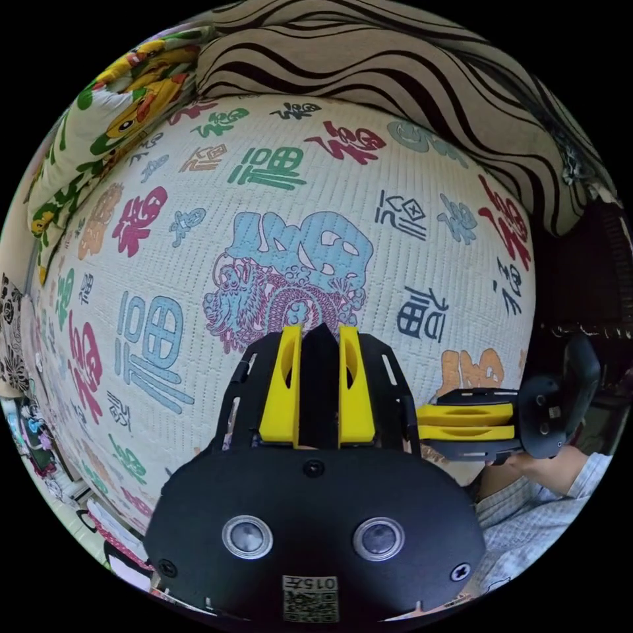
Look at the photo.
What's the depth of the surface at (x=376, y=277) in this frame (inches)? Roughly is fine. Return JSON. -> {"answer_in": 8}
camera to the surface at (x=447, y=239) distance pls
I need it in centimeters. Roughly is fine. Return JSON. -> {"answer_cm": 22}
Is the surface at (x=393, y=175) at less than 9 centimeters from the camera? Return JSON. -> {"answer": false}
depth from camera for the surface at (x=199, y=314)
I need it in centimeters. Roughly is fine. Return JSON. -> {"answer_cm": 20}
